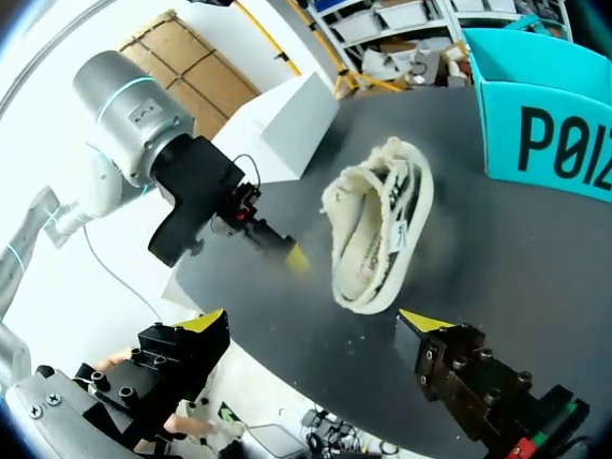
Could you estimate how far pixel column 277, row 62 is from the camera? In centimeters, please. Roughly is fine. 164 cm
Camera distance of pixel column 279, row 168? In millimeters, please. 499 mm
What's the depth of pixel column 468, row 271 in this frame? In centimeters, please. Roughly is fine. 21 cm
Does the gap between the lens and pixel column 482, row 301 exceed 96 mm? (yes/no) yes
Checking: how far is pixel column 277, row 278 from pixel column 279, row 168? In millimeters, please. 249 mm
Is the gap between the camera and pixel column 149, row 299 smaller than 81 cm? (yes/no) no
